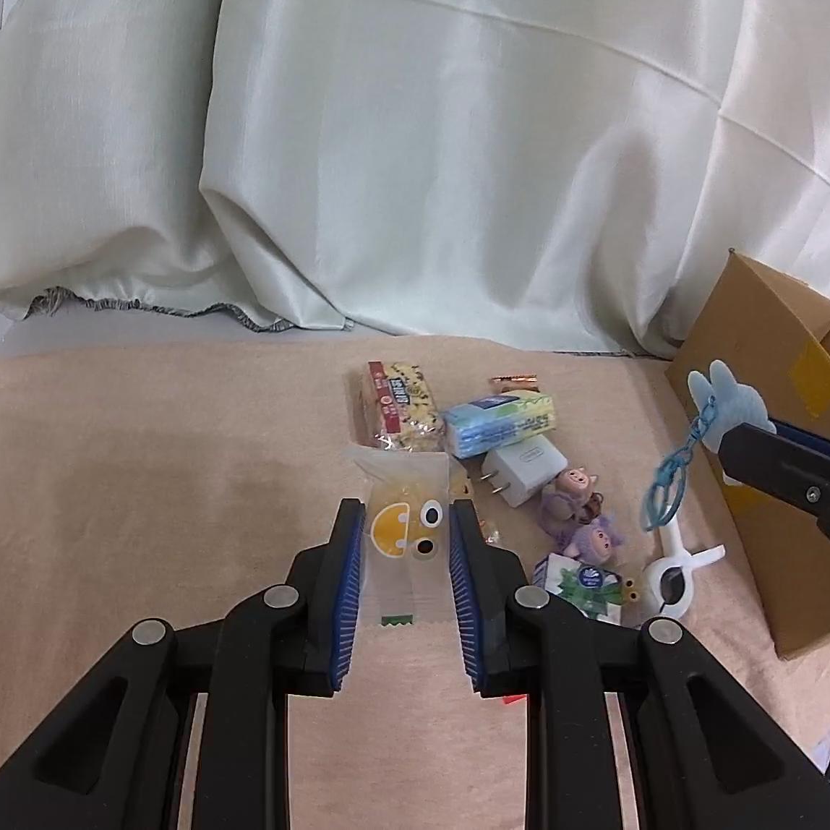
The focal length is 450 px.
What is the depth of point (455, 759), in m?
0.166
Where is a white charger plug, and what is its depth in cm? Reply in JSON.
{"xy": [525, 465], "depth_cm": 28.3}
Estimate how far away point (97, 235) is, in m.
0.273
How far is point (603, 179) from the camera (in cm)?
31.4
